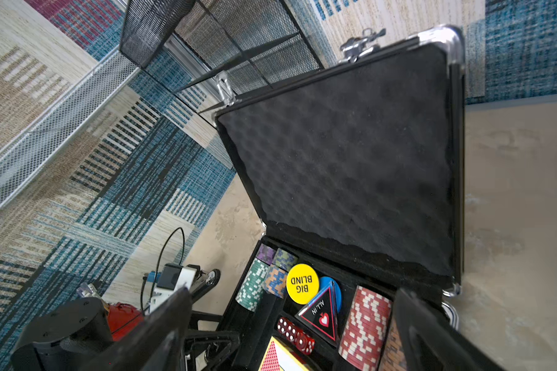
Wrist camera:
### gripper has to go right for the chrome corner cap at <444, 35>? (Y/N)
Y

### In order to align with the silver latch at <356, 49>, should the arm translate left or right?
right

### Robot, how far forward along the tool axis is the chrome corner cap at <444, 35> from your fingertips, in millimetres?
78 millimetres

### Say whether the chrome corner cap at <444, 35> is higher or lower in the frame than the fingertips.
higher

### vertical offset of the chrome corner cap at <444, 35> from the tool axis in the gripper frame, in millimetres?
105 millimetres up

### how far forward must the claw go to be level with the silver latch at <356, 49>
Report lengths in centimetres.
11.2 centimetres

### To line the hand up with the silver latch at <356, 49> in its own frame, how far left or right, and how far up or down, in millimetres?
43 millimetres right and 101 millimetres up

